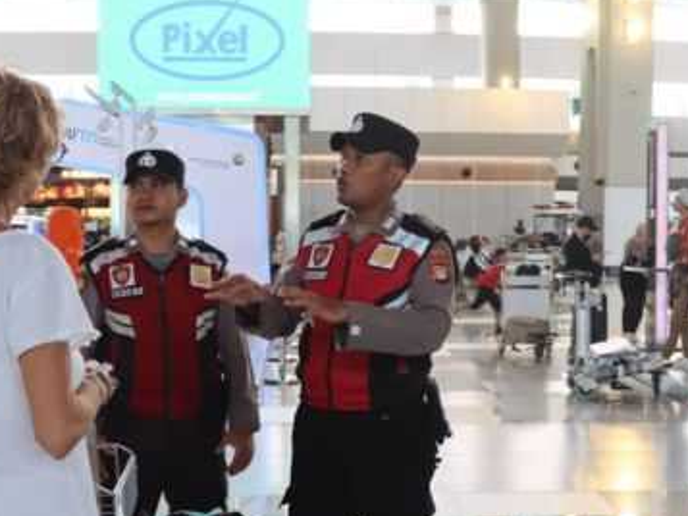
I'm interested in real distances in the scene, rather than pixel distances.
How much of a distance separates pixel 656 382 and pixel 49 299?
823 centimetres

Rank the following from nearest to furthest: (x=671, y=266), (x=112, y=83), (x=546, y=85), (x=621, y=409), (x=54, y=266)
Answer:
1. (x=54, y=266)
2. (x=112, y=83)
3. (x=621, y=409)
4. (x=671, y=266)
5. (x=546, y=85)

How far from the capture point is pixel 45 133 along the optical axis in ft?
5.81

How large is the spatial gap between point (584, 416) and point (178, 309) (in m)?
5.62

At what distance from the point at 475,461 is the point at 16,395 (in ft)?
17.2

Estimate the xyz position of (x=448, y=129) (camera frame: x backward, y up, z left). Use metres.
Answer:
(-23.65, 2.59, -2.12)

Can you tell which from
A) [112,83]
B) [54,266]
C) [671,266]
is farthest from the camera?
[671,266]

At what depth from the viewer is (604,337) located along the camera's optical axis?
11169mm

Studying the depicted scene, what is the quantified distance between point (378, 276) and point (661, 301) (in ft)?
28.3

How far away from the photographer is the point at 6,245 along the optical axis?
1.69 m

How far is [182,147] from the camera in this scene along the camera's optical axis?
22.2ft

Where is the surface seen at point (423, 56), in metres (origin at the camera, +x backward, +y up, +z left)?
(-28.92, 4.96, -1.97)

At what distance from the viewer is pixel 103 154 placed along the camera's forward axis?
631cm

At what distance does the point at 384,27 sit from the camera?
30.2 meters

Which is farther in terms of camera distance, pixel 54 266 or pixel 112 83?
pixel 112 83

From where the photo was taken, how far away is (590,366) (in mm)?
9136

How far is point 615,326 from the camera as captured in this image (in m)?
14.2

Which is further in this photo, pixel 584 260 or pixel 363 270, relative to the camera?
pixel 584 260

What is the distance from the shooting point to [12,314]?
1.66 metres

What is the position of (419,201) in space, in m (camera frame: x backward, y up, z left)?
(-27.81, 1.35, -1.80)

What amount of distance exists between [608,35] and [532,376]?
4.03 m

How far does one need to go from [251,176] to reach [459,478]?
2.16m

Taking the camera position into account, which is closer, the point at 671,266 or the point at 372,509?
the point at 372,509
